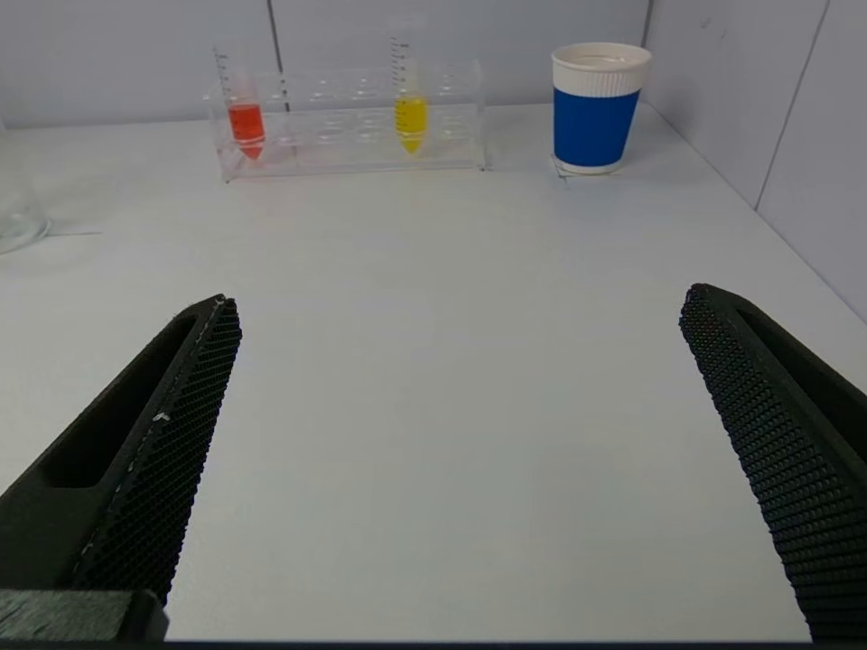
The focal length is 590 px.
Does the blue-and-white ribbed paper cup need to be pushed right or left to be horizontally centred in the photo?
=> Left
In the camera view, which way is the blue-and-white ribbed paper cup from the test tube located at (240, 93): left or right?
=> Right
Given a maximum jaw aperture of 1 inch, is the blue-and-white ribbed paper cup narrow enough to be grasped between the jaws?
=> No
